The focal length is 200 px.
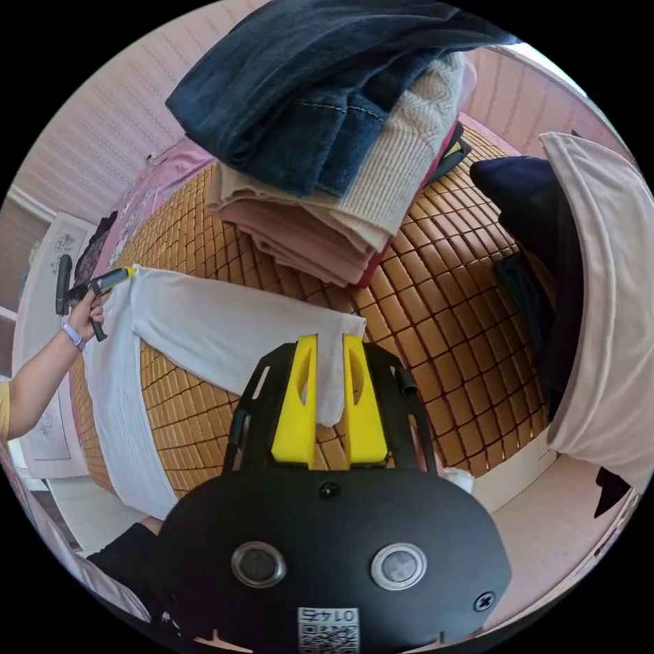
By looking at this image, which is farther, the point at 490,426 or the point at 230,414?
the point at 230,414

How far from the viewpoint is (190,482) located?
7.89 inches

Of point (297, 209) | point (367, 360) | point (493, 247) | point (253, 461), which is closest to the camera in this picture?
point (253, 461)

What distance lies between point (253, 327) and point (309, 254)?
129 millimetres

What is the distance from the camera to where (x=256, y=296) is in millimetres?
234

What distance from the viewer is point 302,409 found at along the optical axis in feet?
0.233

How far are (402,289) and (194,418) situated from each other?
0.317 m

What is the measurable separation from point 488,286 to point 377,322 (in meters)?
0.141

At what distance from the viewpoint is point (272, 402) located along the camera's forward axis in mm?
73

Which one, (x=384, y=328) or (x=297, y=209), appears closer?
(x=297, y=209)

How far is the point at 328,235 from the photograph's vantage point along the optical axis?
0.428ft

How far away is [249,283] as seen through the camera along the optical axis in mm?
246

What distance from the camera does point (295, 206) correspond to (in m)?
0.127

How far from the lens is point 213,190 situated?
0.147 m

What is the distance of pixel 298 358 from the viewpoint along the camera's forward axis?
0.094 metres

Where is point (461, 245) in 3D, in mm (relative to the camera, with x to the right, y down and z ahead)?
(162, -101, 195)

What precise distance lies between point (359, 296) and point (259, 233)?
119 mm

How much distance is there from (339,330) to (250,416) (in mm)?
146

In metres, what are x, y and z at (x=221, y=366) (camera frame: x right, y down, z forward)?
(-0.133, 0.048, 0.225)

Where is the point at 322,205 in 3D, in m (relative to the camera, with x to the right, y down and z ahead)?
(-0.003, -0.074, 0.108)

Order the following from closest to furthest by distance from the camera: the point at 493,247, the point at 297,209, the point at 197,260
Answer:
the point at 297,209 → the point at 493,247 → the point at 197,260

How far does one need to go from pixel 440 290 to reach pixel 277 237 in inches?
6.72

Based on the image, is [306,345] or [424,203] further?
[424,203]
